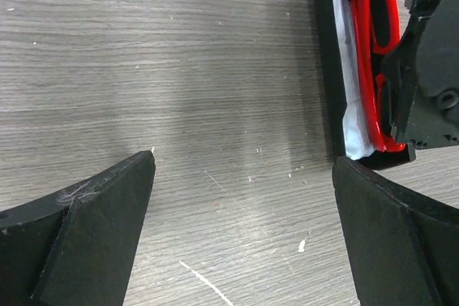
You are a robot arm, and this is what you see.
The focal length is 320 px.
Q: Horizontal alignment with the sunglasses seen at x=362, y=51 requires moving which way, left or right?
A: Right
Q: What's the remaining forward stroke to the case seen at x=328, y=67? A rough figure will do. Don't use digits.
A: Eleven centimetres
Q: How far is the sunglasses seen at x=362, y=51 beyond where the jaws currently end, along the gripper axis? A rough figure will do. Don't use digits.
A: Twelve centimetres
